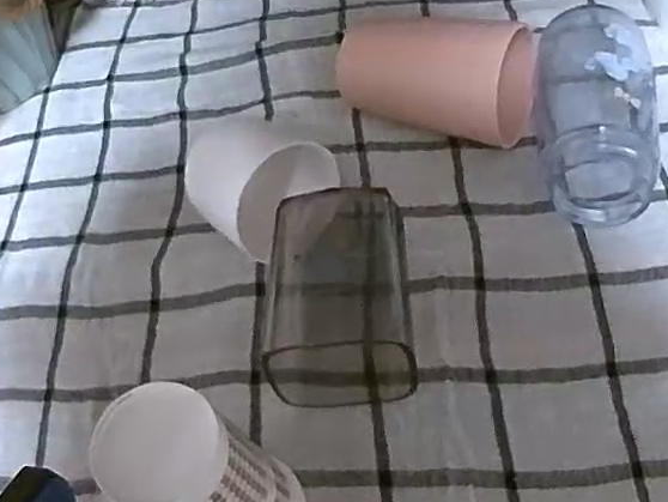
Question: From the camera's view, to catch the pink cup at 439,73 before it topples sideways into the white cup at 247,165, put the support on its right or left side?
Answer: Left.

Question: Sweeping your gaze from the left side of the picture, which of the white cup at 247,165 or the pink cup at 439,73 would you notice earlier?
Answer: The white cup.

